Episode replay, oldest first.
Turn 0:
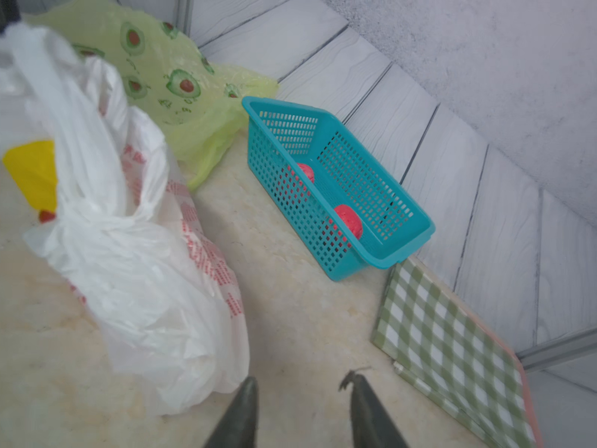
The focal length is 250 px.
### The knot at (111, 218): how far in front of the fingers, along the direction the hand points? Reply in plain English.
Still 5.6 centimeters.

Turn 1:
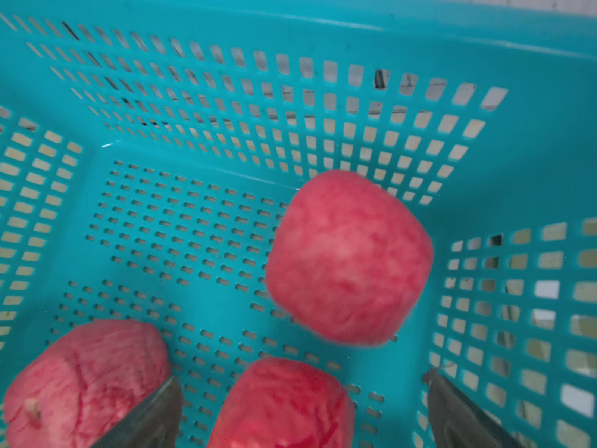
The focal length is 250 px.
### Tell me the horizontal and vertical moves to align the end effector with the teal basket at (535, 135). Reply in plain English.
Just 9.2 centimeters right and 7.6 centimeters up.

